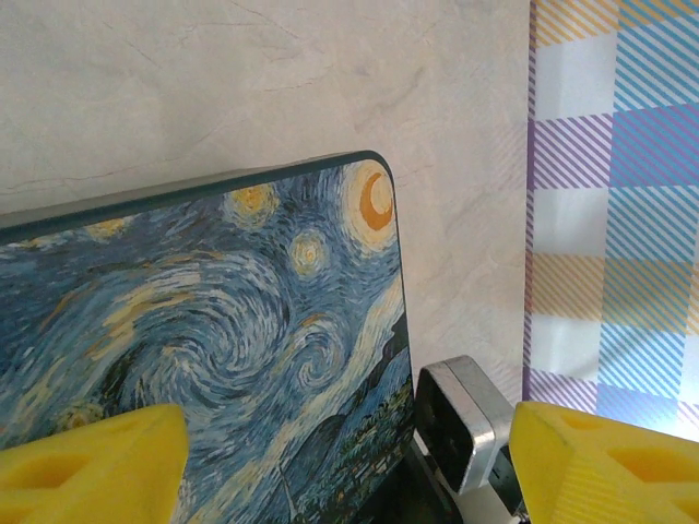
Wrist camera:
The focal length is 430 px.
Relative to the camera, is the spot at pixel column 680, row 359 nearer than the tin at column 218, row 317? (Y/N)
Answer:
N
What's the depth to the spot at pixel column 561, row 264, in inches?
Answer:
22.6 in
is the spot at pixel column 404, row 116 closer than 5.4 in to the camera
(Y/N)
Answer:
N
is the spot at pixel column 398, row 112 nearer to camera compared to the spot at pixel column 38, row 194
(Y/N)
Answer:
N
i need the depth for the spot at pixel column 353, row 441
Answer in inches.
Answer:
6.1 in
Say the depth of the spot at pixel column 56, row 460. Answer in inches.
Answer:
2.8 in
